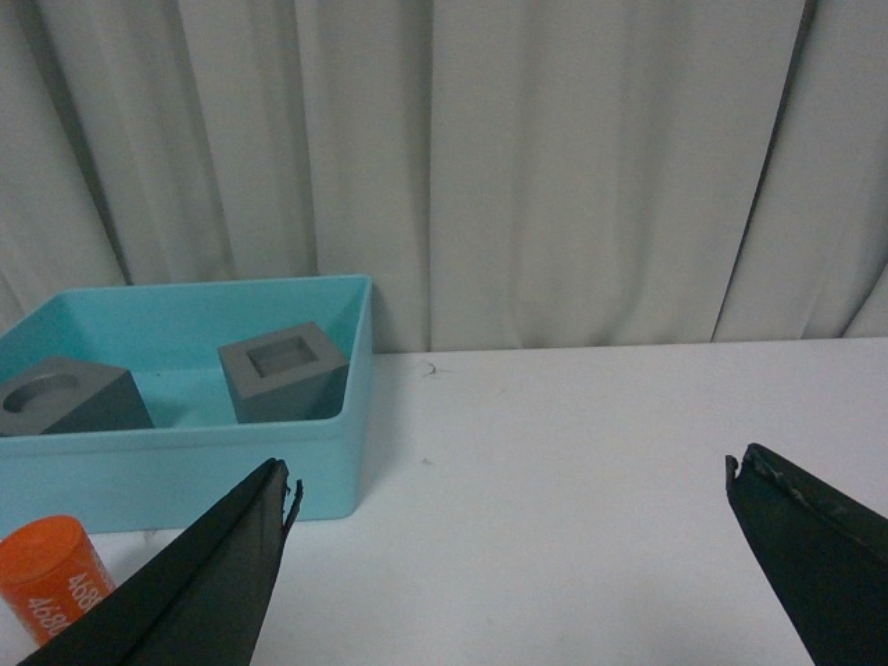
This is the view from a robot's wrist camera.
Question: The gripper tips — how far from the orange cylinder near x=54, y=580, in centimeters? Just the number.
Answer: 32.0

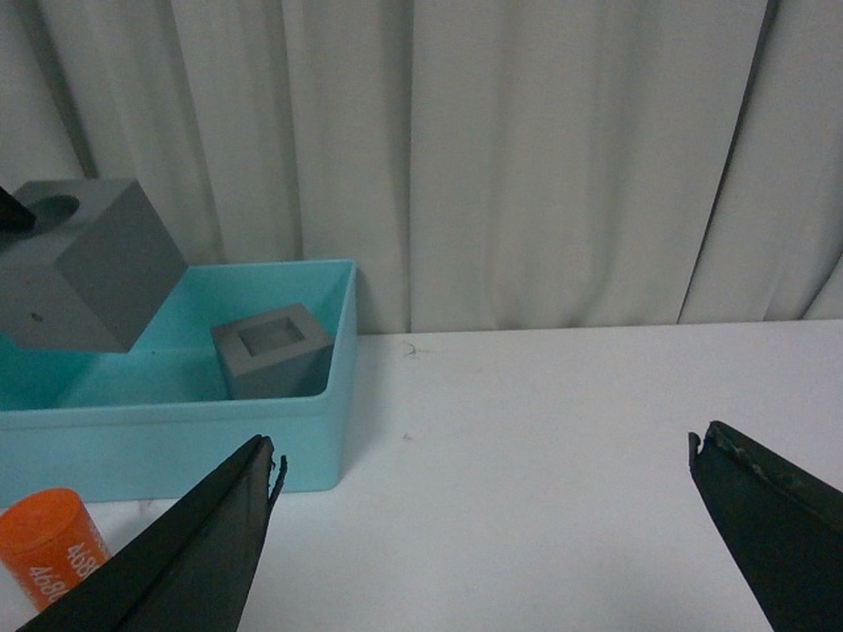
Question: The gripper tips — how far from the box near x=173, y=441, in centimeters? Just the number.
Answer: 34.8

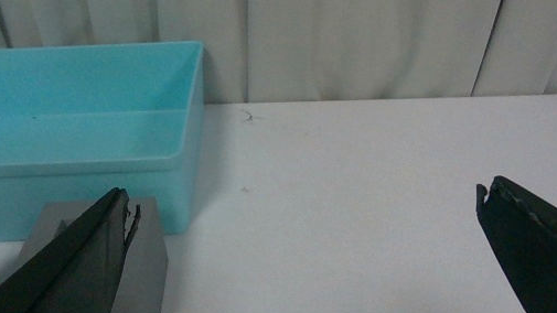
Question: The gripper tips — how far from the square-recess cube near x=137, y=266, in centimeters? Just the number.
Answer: 23.9

